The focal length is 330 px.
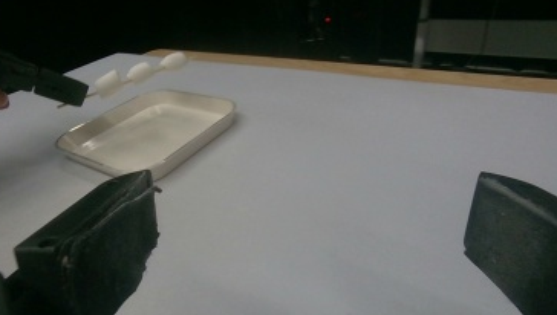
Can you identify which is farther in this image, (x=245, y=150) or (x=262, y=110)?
(x=262, y=110)

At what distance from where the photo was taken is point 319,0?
6.022ft

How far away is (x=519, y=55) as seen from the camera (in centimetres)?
146.1

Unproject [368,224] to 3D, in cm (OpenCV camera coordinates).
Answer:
(6.1, 4.5, 22.4)

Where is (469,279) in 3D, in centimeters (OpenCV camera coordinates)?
(10.6, 6.8, 18.2)

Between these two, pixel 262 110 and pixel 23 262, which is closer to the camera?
pixel 23 262

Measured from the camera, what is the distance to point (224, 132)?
0.354 meters

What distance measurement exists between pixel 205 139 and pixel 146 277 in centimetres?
15.3

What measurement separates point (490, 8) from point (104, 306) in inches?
70.60

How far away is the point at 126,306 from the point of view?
0.191m

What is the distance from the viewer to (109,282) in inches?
2.61

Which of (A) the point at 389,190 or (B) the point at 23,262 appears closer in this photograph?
(B) the point at 23,262

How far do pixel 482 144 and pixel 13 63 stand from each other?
1.309ft

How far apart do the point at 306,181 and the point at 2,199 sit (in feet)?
0.897

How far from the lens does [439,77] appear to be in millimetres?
446

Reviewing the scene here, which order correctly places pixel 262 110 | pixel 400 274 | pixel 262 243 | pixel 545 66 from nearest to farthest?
pixel 400 274 < pixel 262 243 < pixel 262 110 < pixel 545 66

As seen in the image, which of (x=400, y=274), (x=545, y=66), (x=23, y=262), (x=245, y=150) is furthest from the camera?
(x=545, y=66)

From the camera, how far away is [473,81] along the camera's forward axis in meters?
0.420

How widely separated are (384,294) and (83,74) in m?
0.618

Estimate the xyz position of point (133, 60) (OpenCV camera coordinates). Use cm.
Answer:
(-27.1, -18.2, 62.5)

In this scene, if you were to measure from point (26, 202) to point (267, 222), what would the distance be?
0.716ft

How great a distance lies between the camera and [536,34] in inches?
54.80

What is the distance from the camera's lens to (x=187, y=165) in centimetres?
30.7
